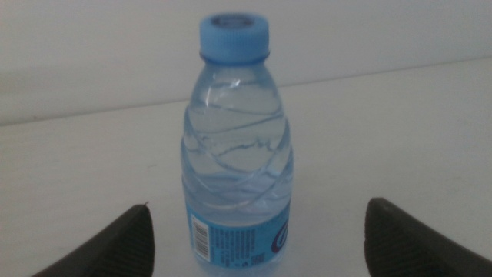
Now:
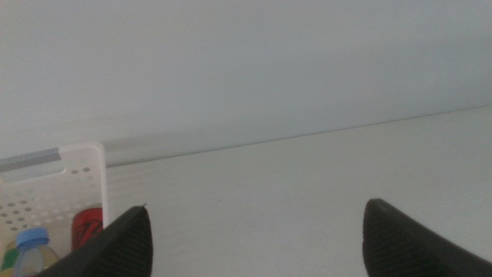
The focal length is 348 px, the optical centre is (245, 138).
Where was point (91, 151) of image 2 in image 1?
out of view
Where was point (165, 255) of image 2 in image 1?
[31, 246]
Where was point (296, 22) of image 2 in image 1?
out of view
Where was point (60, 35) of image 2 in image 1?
out of view
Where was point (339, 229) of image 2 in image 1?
[366, 196]
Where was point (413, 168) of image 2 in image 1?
[465, 115]
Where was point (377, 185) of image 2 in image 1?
[416, 136]
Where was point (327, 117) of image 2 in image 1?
[328, 47]
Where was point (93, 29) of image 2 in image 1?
out of view
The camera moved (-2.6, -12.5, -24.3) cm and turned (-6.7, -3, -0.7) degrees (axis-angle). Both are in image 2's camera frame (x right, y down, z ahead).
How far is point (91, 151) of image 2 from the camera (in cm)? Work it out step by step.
In image 1: out of view, so can't triangulate
Depth by eye ≈ 45.6 cm
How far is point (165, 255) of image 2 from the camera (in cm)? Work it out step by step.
In image 1: (31, 246)
Lens distortion: small
With the camera's turn undone = (31, 246) rotated by (6.7, 3, 0.7) degrees = (60, 198)
Shift in x = 60 - 165 = -105 px
Pixels from centre = 60 - 245 = -185 px
Depth = (focal length · move right - pixels from centre · move ahead) / shift = (348 · (-2.6) - (-185) · (-24.3)) / (-105) = (-904.8 - 4495.5) / (-105) = -5400.3 / (-105) = 51.4 cm
